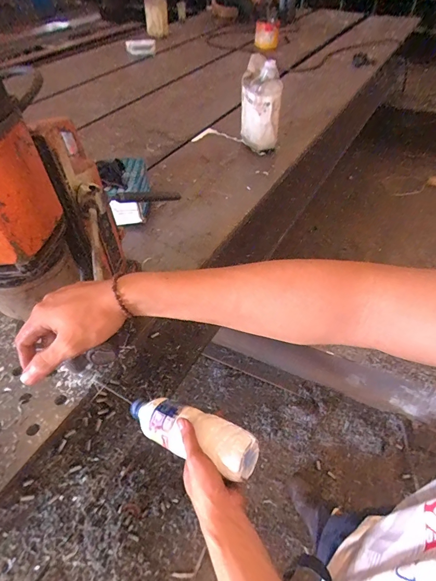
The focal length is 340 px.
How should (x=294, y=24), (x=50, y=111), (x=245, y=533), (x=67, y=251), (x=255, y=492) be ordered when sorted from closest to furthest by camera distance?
(x=245, y=533)
(x=67, y=251)
(x=255, y=492)
(x=50, y=111)
(x=294, y=24)

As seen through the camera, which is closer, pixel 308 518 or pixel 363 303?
pixel 363 303

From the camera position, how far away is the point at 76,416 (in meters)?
0.995

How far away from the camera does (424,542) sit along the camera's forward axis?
29.2 centimetres

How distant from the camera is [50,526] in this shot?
2.742 feet

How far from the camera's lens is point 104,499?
3.830 ft

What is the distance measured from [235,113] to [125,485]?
1.452 m

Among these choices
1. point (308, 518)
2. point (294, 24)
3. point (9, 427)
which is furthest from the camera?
point (294, 24)

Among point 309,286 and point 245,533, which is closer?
point 309,286

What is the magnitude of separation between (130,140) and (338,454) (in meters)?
1.479

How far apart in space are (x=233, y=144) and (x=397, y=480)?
138.9 cm

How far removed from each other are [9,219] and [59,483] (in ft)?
2.589

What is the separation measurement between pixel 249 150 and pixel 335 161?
0.805 metres

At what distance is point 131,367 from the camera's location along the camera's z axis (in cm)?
108.6

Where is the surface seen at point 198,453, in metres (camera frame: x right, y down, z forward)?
(-0.026, 0.216, 0.451)

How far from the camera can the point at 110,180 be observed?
993mm

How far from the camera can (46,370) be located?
33.8 centimetres

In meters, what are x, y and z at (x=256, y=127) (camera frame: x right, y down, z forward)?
(0.143, -0.602, 1.260)

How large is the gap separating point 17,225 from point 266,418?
1216mm

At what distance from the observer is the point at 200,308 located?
348 millimetres

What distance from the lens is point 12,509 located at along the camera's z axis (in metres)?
0.858

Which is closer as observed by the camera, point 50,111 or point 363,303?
point 363,303

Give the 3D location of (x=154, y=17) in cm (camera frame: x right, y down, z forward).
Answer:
(-41.3, -178.1, 222.8)
